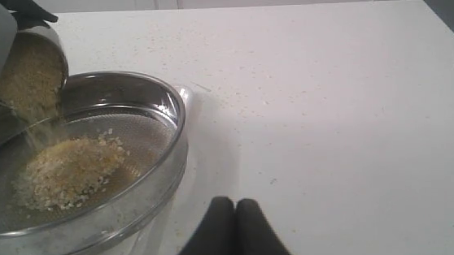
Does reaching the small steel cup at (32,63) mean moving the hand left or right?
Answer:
Left
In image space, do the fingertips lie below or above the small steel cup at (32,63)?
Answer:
Below
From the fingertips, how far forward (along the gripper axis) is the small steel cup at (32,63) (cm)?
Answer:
Roughly 22.3 centimeters
